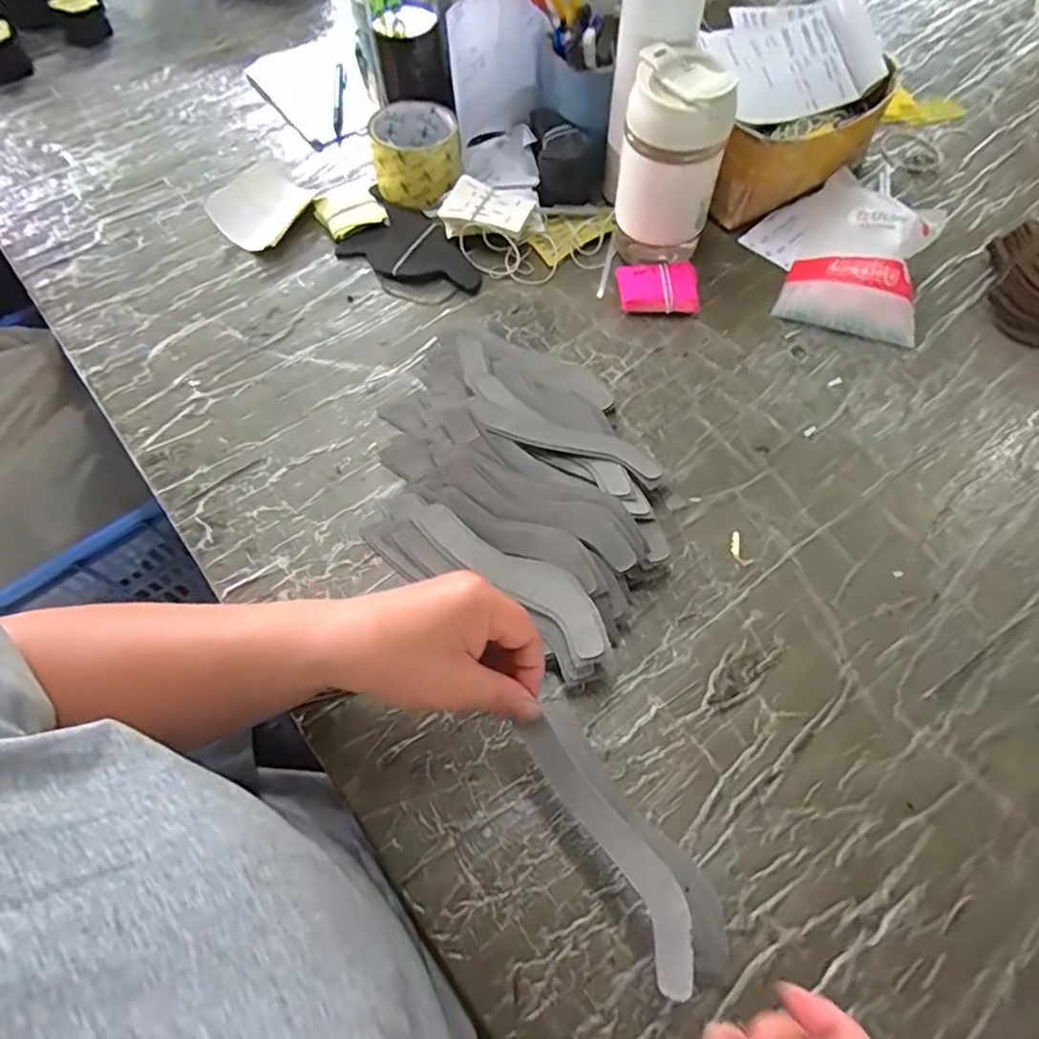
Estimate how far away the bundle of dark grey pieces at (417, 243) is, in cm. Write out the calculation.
Edges: (336, 244), (481, 284)
Physical span ≈ 14.8 cm
Span in pixels = √((481 - 336)² + (284 - 244)²) = 150 px
Focal length ≈ 620 px
Distance from the camera = focal length × physical span / span in pixels = 620 × 14.8 / 150 = 61.2 cm
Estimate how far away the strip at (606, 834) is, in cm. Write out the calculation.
Edges: (542, 709), (694, 986)
Physical span ≈ 15.6 cm
Span in pixels = √((694 - 542)² + (986 - 709)²) = 316 px
Distance from the camera = focal length × physical span / span in pixels = 620 × 15.6 / 316 = 30.6 cm
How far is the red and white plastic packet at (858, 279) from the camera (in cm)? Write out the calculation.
Edges: (771, 310), (914, 345)
Physical span ≈ 13.4 cm
Span in pixels = √((914 - 771)² + (345 - 310)²) = 147 px
Distance from the camera = focal length × physical span / span in pixels = 620 × 13.4 / 147 = 56.5 cm
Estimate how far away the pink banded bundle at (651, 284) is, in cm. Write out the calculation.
Edges: (617, 291), (697, 287)
Physical span ≈ 7.3 cm
Span in pixels = √((697 - 617)² + (291 - 287)²) = 80 px
Distance from the camera = focal length × physical span / span in pixels = 620 × 7.3 / 80 = 56.6 cm
